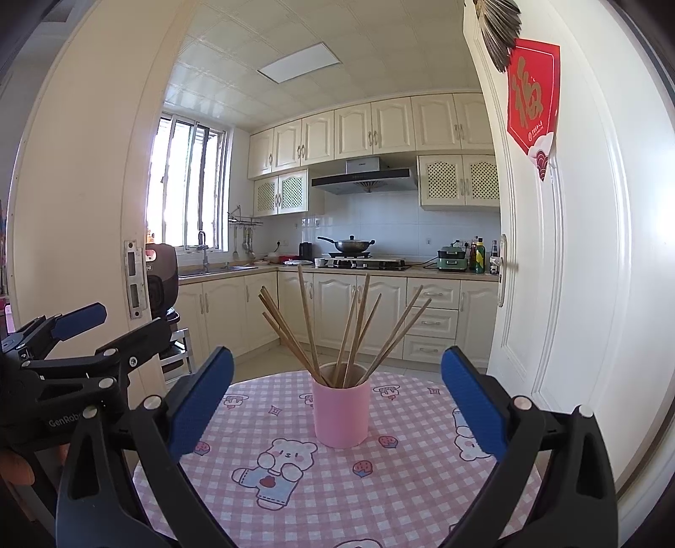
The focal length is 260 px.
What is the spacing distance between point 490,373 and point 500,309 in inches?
9.76

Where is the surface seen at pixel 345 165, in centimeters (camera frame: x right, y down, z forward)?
(8.5, -97.7, 219.2)

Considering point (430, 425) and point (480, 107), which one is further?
point (480, 107)

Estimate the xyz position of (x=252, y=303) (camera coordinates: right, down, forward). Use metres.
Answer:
(-0.703, 0.244, 2.108)

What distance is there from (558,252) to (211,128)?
2968mm

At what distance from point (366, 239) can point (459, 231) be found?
90.0cm

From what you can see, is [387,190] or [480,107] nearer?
[480,107]

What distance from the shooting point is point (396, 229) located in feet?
7.856

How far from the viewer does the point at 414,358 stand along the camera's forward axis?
190.4cm

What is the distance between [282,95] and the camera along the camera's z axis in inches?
74.10

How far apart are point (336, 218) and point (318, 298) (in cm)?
91.3

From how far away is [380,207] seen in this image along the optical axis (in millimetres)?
2445

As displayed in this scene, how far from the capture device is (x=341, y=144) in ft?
7.034

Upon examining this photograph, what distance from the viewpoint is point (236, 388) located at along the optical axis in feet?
1.515

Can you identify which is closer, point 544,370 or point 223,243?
point 544,370

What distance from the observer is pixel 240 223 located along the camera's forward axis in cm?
262.6

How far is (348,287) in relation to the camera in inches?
82.30

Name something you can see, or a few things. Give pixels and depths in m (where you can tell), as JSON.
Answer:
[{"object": "white door", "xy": [561, 253]}, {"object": "pink cup", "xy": [340, 412], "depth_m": 0.303}, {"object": "pink checked cloth", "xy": [380, 497]}, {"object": "wok", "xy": [350, 246], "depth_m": 2.286}]
